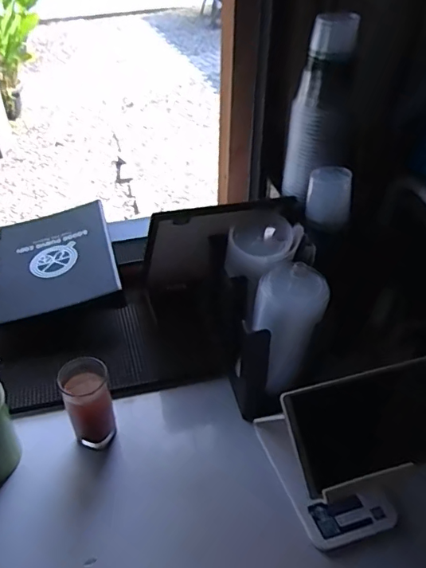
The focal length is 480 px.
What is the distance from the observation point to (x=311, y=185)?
73.1cm

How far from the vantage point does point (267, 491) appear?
66.5cm

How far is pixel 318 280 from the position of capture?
0.67m

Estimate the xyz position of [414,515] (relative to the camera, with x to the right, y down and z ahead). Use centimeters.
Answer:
(25.6, 29.7, 64.0)

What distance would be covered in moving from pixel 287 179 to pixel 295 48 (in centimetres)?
19.6

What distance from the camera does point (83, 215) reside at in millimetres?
1014

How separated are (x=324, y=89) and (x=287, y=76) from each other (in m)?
0.11

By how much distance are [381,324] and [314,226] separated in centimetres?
22.2

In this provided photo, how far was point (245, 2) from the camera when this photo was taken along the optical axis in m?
0.76

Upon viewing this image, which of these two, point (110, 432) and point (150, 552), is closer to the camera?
point (150, 552)

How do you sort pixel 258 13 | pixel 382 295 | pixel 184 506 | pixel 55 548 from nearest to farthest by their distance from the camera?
pixel 55 548
pixel 184 506
pixel 258 13
pixel 382 295

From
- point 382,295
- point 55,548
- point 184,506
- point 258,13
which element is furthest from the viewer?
point 382,295

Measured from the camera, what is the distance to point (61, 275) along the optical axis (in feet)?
2.98

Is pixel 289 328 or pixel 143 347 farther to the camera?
pixel 143 347

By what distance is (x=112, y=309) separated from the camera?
84.5 cm

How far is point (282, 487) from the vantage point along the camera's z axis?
668 millimetres

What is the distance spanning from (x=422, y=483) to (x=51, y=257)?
2.385 feet

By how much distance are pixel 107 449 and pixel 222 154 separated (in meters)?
0.58

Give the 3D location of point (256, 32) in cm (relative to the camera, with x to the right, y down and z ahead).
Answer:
(6.4, -38.6, 77.8)

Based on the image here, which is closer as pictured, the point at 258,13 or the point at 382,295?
the point at 258,13

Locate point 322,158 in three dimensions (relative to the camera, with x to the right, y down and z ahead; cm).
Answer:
(16.3, -18.9, 76.9)

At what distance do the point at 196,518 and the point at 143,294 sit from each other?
0.40 metres

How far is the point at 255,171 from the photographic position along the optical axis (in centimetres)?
91.1
